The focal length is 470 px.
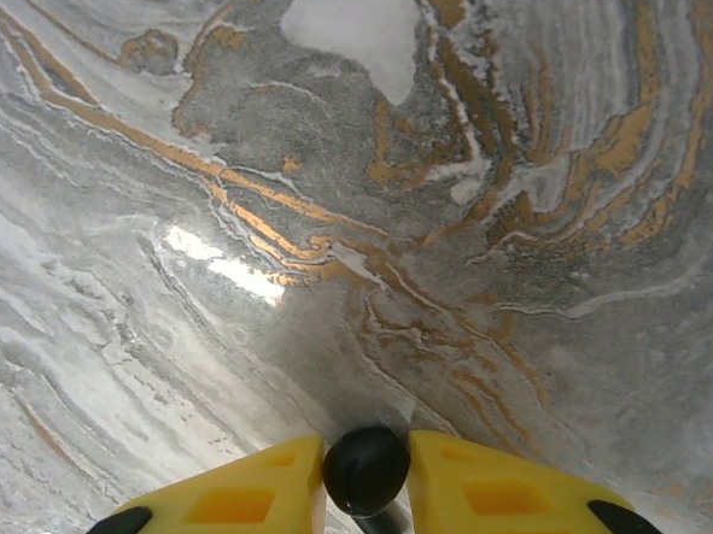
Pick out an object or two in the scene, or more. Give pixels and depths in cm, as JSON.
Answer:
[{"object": "earbud", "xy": [364, 469], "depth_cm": 8.3}, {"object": "table", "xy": [483, 227], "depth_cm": 7.5}]

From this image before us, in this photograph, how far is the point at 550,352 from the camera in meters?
0.080

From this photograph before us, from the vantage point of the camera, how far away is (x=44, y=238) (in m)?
0.091

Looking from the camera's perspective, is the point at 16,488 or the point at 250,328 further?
the point at 16,488

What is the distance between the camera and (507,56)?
6.6 centimetres

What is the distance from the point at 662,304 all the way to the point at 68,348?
113mm

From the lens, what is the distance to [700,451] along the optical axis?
0.081m

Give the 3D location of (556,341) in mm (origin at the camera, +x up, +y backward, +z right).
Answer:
(-13, -79, 34)

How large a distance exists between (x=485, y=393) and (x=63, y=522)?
113 mm

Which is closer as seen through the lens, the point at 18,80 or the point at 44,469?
the point at 18,80

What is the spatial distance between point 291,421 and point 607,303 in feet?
0.206

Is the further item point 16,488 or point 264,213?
point 16,488

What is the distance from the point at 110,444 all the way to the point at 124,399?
0.048 ft

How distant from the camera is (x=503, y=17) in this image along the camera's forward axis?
6.5cm

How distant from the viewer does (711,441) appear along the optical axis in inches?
3.16

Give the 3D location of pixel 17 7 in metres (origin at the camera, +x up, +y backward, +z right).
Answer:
(0.041, -0.076, -0.054)

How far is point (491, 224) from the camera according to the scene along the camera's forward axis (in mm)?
75

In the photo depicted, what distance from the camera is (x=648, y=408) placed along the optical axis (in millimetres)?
80
